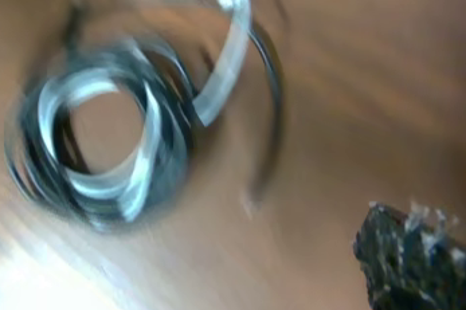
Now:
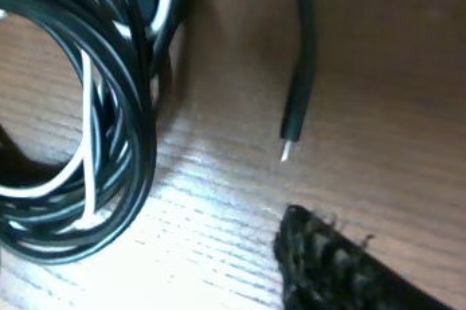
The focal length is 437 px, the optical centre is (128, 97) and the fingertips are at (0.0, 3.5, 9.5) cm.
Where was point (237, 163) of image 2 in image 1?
[217, 213]
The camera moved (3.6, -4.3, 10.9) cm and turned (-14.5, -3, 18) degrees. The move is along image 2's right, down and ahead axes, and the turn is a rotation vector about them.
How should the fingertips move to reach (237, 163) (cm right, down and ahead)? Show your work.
Match in image 1: (217, 213)
Lens distortion: small
With the camera's turn undone = (217, 213) rotated by (14.5, 3, -18) degrees = (252, 66)
Shift in y = 66 − 163 = -97 px
Pixels from centre = 66 − 97 = -31 px
Depth = (focal length × move down − pixels from centre × move ahead) / shift = (437 × (-4.3) − (-31) × 10.9) / (-97) = (-1879.1 − (-337.9)) / (-97) = -1541.2 / (-97) = 15.9 cm
Right of the camera = (x − centre x) × depth / focal length = (237 − 128) × 15.9 / 437 = 4.0 cm
Down from the camera = (y − centre y) × depth / focal length = (163 − 97) × 15.9 / 437 = 2.4 cm
From the fingertips = (right, down, depth) − fingertips = (4.0, 2.4, 15.9) − (0.0, 3.5, 9.5) = (4.0, -1.1, 6.4) cm
Between the fingers? no
